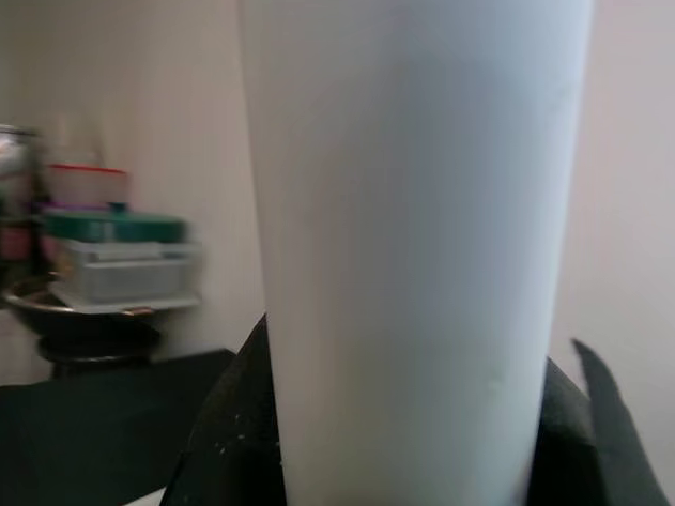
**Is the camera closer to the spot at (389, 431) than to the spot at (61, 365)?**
Yes.

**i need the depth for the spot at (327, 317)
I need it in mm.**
60mm.

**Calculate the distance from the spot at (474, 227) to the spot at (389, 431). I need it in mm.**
31mm.

